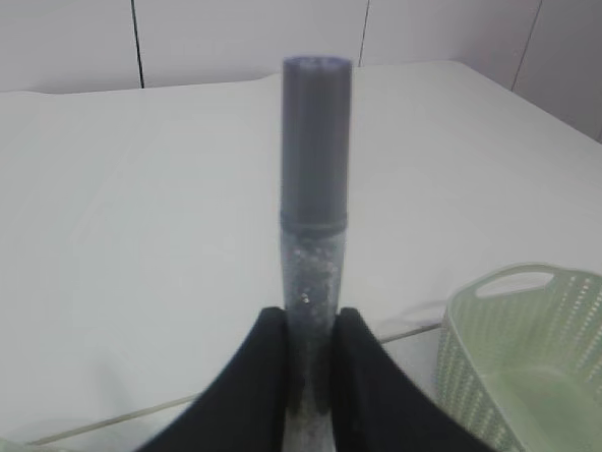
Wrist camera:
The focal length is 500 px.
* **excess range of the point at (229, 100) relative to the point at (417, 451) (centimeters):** 71.5
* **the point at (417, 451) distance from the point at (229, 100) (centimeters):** 76.1
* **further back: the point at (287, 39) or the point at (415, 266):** point at (287, 39)
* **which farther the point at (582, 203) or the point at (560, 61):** point at (560, 61)
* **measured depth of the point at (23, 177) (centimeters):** 58.0
